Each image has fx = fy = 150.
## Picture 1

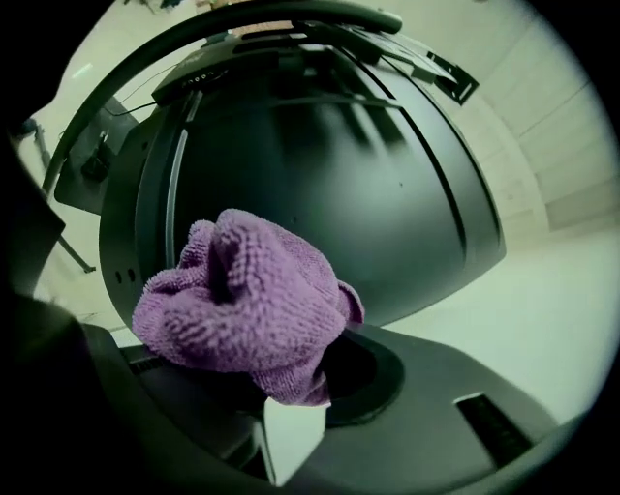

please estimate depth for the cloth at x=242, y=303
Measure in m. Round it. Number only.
0.05
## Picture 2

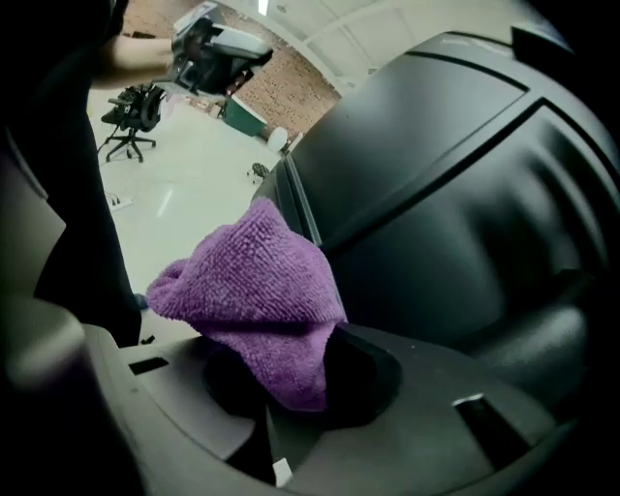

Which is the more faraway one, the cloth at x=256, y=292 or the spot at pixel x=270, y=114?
spot at pixel x=270, y=114
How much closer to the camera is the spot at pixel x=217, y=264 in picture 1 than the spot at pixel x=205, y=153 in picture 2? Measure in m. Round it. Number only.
1.56
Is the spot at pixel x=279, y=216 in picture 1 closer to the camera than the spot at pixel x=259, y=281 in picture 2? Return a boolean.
False
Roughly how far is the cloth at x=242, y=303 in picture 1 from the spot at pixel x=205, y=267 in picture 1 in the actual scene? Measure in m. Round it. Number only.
0.03
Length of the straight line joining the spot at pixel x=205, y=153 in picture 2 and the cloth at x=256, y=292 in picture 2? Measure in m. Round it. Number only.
2.50
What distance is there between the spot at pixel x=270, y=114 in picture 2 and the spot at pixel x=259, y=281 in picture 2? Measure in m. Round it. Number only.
4.39
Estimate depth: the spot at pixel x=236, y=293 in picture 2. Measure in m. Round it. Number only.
0.06
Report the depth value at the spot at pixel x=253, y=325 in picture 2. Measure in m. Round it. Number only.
0.07
